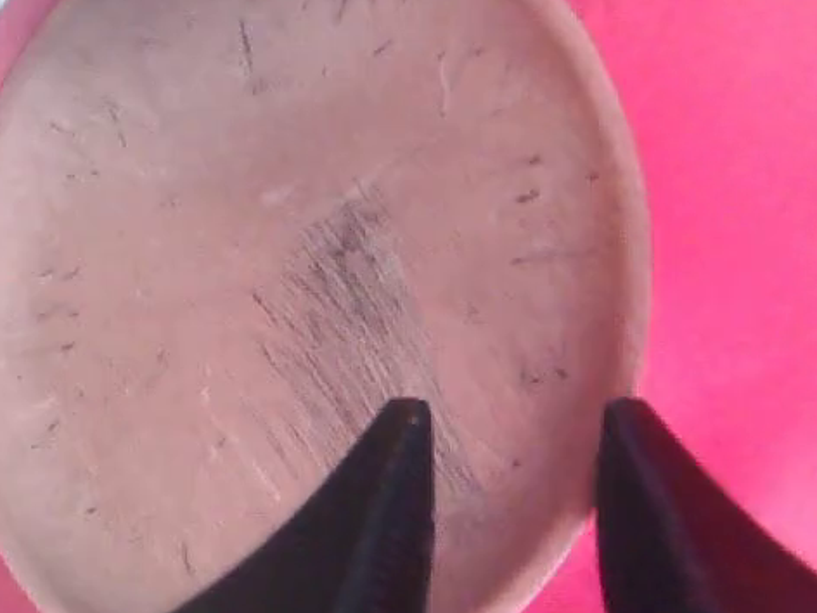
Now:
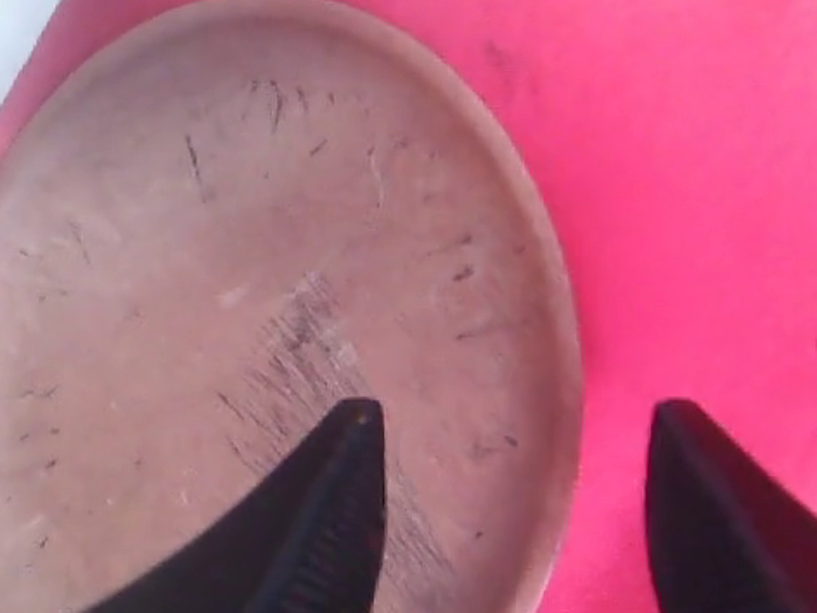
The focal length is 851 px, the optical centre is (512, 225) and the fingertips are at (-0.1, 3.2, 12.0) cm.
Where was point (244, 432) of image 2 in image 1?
[277, 335]
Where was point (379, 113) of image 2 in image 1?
[454, 16]
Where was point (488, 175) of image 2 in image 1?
[569, 94]
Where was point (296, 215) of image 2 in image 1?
[353, 117]
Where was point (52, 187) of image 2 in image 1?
[92, 61]
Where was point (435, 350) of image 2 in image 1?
[489, 273]
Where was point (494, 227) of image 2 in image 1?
[568, 150]
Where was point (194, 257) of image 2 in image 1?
[238, 150]
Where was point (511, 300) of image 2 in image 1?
[578, 228]
